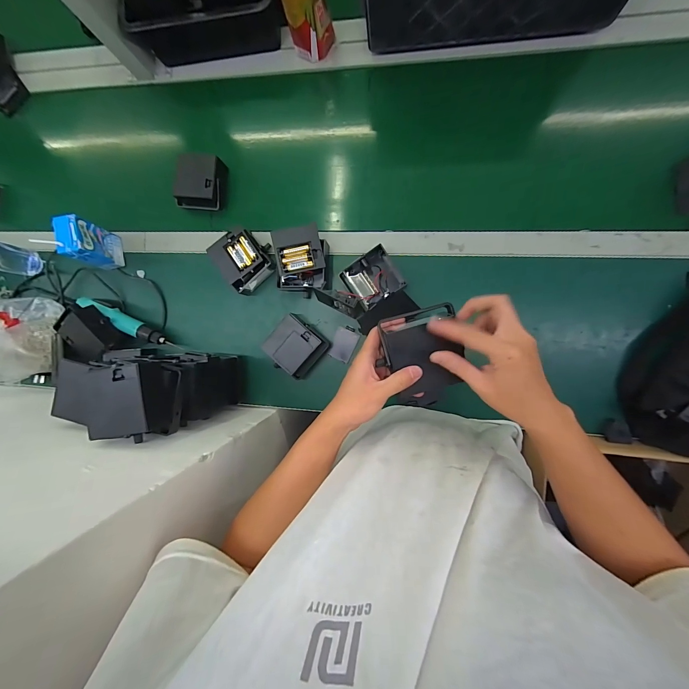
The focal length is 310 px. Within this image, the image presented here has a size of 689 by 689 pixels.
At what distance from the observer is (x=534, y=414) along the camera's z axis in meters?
0.308

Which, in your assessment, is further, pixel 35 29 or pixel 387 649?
pixel 35 29

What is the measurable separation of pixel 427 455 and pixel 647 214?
0.604 metres

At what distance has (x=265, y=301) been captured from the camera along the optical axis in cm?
60.3

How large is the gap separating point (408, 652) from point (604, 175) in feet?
2.590

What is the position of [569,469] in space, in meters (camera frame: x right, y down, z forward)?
(0.220, 0.122, 0.301)

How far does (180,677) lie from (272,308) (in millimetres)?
506

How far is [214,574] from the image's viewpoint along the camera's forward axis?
0.278 metres

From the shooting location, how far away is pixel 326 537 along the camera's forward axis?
0.823 feet

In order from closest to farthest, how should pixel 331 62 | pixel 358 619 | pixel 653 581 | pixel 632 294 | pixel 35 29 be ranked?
1. pixel 358 619
2. pixel 653 581
3. pixel 632 294
4. pixel 331 62
5. pixel 35 29

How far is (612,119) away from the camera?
0.552m

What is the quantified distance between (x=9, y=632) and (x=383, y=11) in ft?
2.661

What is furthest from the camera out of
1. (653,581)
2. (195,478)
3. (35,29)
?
(35,29)

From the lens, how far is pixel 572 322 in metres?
0.522

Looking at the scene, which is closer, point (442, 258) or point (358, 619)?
point (358, 619)

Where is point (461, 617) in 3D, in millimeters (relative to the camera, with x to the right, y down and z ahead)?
(73, 170, 192)

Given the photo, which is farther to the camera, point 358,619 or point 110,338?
point 110,338

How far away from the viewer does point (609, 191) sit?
0.583m

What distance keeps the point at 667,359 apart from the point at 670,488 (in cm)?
32.6

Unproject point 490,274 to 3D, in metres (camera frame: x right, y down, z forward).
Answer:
(0.259, -0.124, 0.546)

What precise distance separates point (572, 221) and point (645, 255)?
0.178m

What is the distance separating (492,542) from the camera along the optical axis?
0.250 m

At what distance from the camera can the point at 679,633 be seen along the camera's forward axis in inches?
7.99
